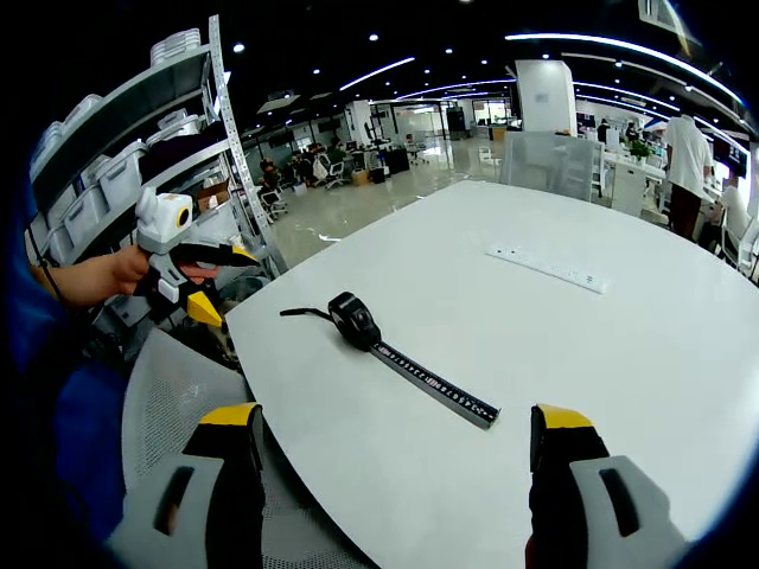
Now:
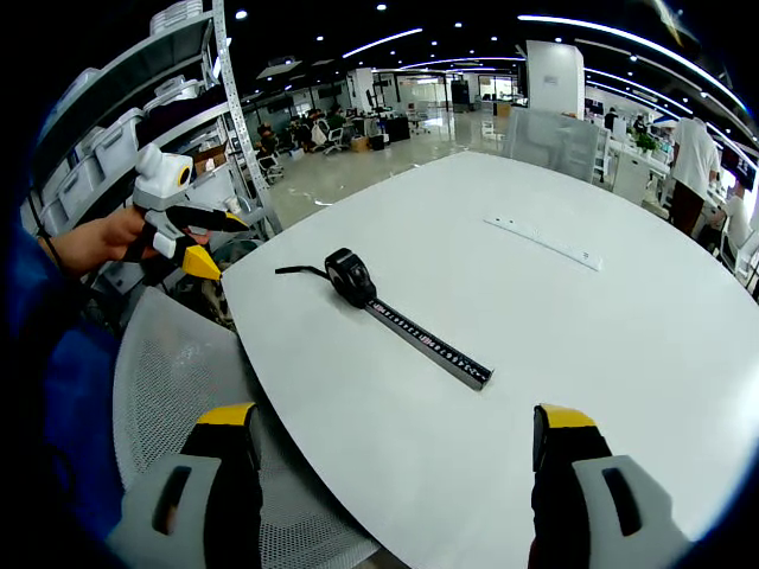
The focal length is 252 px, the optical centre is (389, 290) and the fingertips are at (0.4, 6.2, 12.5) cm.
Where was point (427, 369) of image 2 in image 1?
[433, 409]
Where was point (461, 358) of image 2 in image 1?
[468, 398]
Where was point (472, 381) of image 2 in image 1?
[479, 420]
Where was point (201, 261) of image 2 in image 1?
[202, 310]
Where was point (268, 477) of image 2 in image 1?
[276, 512]
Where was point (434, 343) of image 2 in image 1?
[440, 384]
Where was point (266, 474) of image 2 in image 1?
[273, 511]
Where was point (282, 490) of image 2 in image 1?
[290, 526]
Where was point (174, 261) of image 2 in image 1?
[179, 304]
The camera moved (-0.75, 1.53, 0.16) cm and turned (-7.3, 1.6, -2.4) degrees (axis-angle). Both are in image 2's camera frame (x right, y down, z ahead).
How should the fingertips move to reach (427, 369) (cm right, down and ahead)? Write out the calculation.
In image 1: (433, 409)
Lens distortion: small
Corrected for the turn = (433, 409) rotated by (7.3, -1.6, 2.4) degrees = (420, 373)
Shift in x = 420 - 427 = -7 px, too small to triangulate
Estimated depth: about 31.9 cm
Right of the camera: about 5.1 cm
Down from the camera: about 10.4 cm
From the fingertips = (right, down, depth) - fingertips = (5.1, 10.4, 31.9) - (0.4, 6.2, 12.5) = (4.7, 4.2, 19.4) cm
Between the fingers? no
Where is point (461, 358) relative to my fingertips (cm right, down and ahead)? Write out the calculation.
In image 1: (468, 398)
Lens distortion: small
Corrected for the turn = (468, 398) rotated by (7.3, -1.6, 2.4) degrees = (453, 364)
Shift in x = 453 - 461 = -8 px, too small to triangulate
Estimated depth: about 30.5 cm
Right of the camera: about 9.3 cm
Down from the camera: about 8.7 cm
From the fingertips = (right, down, depth) - fingertips = (9.3, 8.7, 30.5) - (0.4, 6.2, 12.5) = (8.9, 2.5, 18.0) cm
Between the fingers? no
